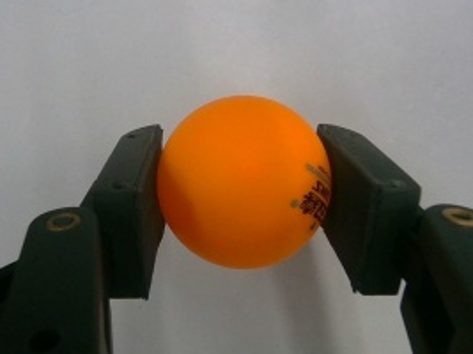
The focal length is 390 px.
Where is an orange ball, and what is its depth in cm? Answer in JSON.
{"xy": [245, 165], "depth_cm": 8.6}
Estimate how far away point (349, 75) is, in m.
0.138
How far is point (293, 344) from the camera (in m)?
0.125
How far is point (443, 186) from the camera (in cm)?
12.8
